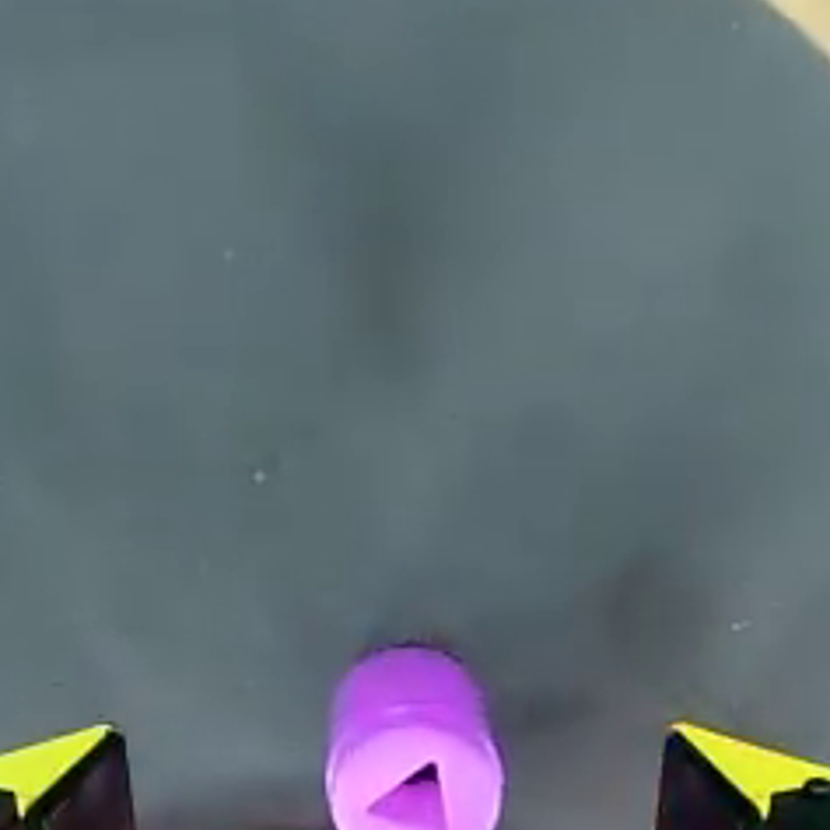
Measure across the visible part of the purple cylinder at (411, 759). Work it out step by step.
True size ≈ 2.8 cm
Opposite edges: (330, 759), (499, 759)
Apparent size = 499 - 330 = 169 px
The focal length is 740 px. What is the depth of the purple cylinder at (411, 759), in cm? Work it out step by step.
Depth = focal length · true size / apparent size = 740 · 2.8 / 169 = 12.3 cm
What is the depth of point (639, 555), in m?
0.172
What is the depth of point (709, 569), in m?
0.172
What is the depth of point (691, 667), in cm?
17.1
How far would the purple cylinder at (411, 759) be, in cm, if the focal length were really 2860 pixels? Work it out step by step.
Depth = focal length · true size / apparent size = 2860 · 2.8 / 169 = 47.4 cm
